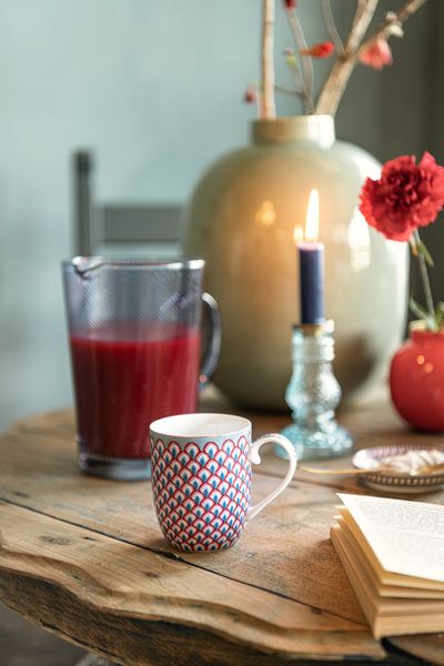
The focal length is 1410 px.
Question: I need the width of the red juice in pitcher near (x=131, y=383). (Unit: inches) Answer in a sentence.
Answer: The true width of the red juice in pitcher near (x=131, y=383) is 4.6 in.

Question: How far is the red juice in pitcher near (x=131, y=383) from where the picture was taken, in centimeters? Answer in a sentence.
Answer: In camera coordinates, the red juice in pitcher near (x=131, y=383) has a depth of 119.7 cm.

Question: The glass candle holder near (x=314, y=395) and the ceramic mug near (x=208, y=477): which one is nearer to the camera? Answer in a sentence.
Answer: Depth-wise, of the glass candle holder near (x=314, y=395) and the ceramic mug near (x=208, y=477), the nearer is the ceramic mug.

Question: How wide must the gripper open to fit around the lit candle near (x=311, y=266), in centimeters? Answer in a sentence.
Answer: A grasp on the lit candle near (x=311, y=266) requires a jaw opening of about 2.0 cm.

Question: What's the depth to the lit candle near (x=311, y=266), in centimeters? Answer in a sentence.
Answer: In camera coordinates, the lit candle near (x=311, y=266) has a depth of 121.8 cm.

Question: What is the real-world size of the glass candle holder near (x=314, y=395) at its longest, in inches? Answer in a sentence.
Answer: The estimated length of the glass candle holder near (x=314, y=395) is 4.7 in.

